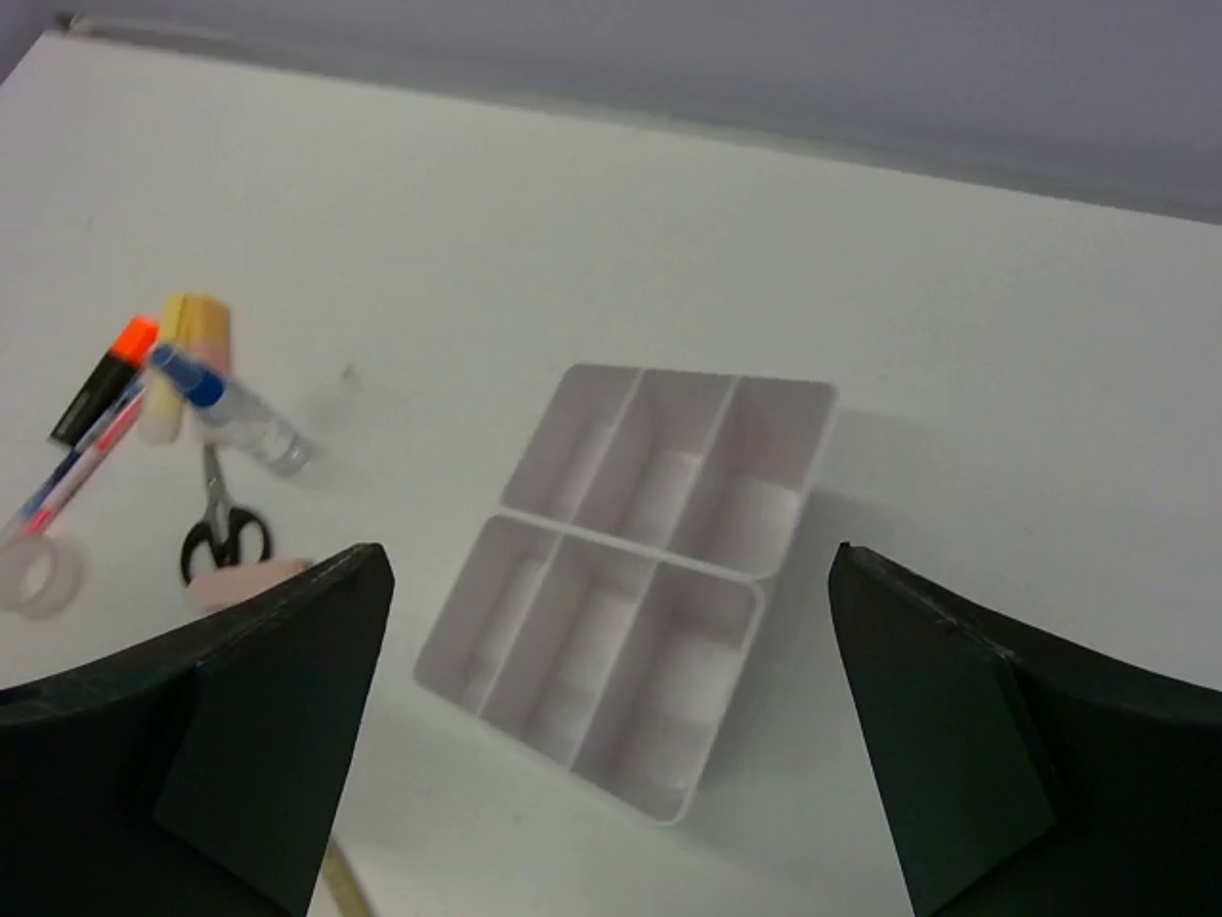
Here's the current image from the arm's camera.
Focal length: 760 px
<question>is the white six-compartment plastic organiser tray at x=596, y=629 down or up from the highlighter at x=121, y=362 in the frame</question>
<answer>down</answer>
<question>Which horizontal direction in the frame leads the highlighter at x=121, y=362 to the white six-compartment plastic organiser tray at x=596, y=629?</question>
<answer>right</answer>
